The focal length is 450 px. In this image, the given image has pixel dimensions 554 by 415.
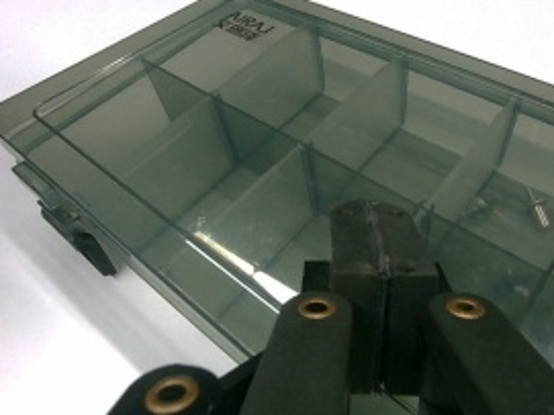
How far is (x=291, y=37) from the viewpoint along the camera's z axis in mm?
198

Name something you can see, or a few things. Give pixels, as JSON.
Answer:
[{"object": "box", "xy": [305, 121]}]

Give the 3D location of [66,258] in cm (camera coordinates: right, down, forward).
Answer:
(-8.7, 2.2, 19.7)

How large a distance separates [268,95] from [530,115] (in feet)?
0.361

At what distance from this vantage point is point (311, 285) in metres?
0.082

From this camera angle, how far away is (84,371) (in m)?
0.164

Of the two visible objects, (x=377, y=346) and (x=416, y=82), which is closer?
(x=377, y=346)

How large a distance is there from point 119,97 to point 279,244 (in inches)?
3.90

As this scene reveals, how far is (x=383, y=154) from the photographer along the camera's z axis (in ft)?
0.652

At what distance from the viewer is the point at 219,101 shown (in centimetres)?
17.8

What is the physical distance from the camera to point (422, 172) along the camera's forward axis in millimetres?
188

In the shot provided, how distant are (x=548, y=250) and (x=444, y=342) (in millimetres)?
121

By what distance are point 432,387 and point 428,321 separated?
0.010 m

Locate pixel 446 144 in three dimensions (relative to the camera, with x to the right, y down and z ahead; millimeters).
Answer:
(77, -29, 195)

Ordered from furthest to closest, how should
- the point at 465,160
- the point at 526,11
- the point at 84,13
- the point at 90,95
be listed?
the point at 84,13 → the point at 526,11 → the point at 90,95 → the point at 465,160

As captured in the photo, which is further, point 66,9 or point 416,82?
point 66,9

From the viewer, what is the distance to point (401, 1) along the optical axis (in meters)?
0.277

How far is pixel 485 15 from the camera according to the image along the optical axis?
0.252 metres
